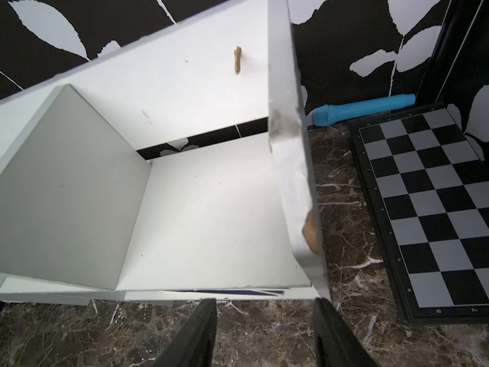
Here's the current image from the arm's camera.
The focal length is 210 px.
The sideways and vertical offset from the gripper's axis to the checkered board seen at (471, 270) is 282 mm right and 132 mm down.
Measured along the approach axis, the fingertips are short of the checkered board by 145 mm.
